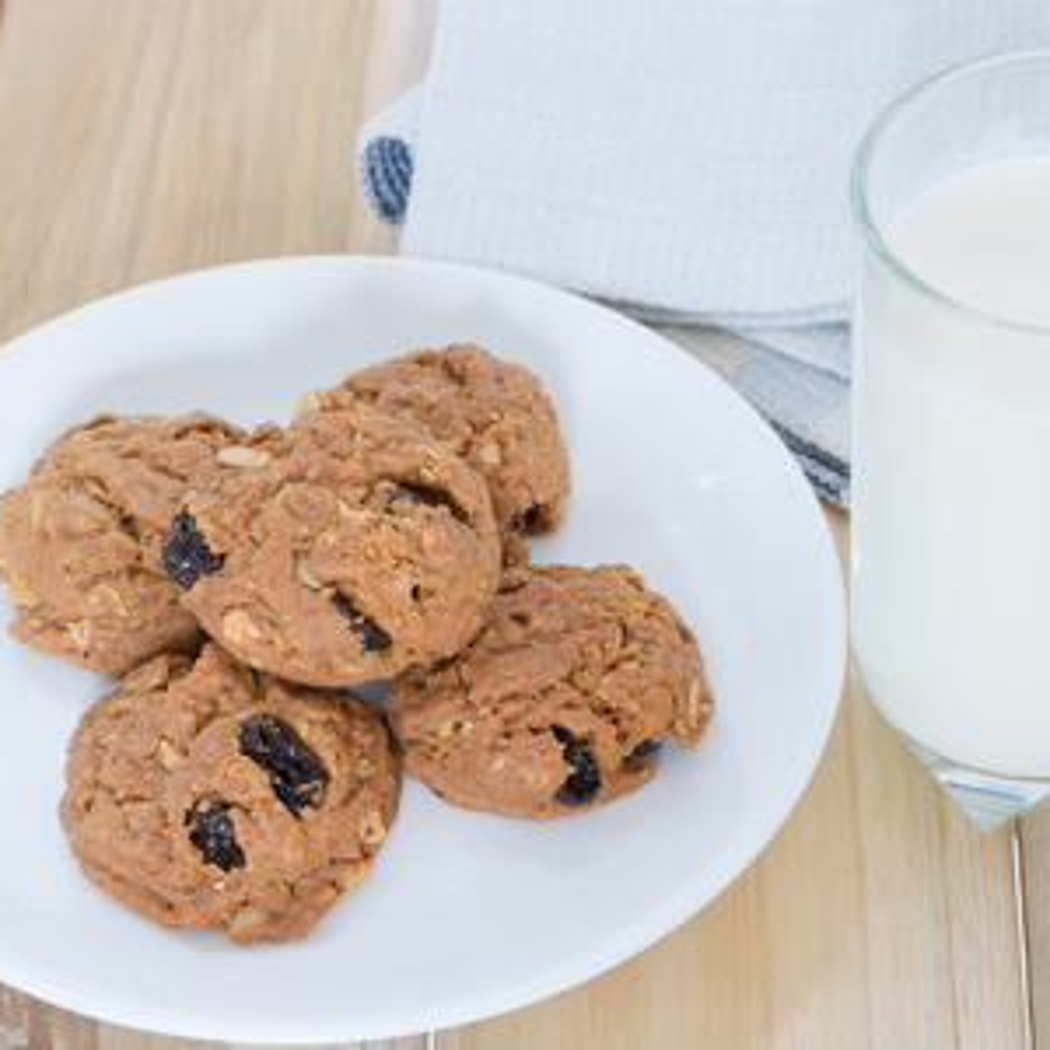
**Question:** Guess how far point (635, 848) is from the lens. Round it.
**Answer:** 0.59 metres

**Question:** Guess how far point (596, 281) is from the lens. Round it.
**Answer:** 0.70 metres

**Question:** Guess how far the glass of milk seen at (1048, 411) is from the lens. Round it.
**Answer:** 0.54 metres

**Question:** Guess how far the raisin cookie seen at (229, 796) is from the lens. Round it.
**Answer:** 0.57 metres

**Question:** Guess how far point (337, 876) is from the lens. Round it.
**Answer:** 0.58 metres

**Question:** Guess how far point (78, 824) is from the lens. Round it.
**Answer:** 0.59 metres

